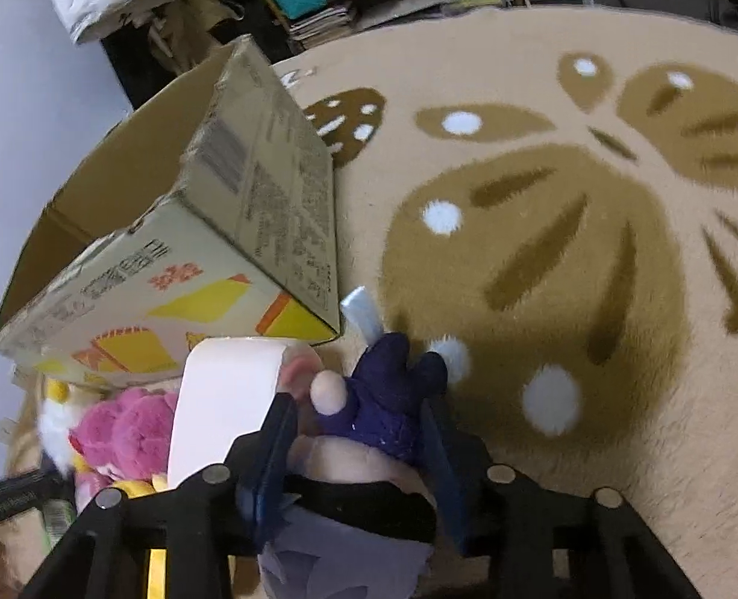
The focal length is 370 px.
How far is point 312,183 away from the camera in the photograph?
198 millimetres

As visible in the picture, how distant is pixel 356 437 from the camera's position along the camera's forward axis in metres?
0.109

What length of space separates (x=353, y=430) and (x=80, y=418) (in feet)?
0.685

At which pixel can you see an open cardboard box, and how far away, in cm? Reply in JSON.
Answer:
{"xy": [215, 247], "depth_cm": 11.3}

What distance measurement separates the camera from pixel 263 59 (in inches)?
6.82

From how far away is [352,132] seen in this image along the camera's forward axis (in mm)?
263

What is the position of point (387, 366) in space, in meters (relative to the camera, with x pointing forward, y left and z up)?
(0.114, -0.006, -0.021)

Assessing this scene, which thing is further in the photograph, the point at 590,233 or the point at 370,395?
the point at 590,233

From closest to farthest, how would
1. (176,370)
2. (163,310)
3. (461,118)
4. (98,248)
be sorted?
1. (98,248)
2. (163,310)
3. (176,370)
4. (461,118)

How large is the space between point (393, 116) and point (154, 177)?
188mm

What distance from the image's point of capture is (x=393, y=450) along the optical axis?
107 millimetres

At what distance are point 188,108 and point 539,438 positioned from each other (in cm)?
26.2

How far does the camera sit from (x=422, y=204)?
0.200 meters

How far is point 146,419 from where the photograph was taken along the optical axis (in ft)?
0.524

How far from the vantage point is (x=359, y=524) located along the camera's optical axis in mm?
88

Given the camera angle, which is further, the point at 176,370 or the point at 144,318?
the point at 176,370

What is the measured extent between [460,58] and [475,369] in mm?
278

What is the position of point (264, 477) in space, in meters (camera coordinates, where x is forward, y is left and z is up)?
(0.074, 0.023, -0.040)
